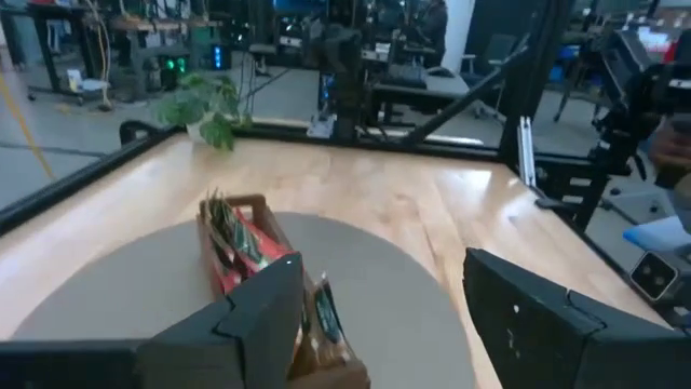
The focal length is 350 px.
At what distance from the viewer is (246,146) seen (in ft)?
2.374

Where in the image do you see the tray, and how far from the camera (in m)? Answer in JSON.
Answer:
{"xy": [243, 254], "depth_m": 0.263}

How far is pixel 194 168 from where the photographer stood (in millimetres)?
598

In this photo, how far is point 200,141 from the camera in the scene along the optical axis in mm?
691

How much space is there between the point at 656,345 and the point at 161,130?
78.3cm

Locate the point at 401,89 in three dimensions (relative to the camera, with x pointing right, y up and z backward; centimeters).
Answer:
(17.5, 36.2, -116.3)

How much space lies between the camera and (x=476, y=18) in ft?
15.008

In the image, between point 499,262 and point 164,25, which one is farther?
point 164,25

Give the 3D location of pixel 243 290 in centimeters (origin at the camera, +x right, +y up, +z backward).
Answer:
(-2.3, -2.0, -7.7)

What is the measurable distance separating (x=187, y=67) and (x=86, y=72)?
117.4 centimetres

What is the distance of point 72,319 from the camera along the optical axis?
11.65 inches

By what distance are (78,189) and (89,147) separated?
2879 mm

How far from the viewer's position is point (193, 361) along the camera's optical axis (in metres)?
0.046

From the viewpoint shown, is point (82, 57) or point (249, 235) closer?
point (249, 235)

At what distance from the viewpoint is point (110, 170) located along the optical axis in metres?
0.556

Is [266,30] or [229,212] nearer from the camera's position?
[229,212]

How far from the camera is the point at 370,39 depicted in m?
0.531

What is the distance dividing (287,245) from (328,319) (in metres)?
0.128
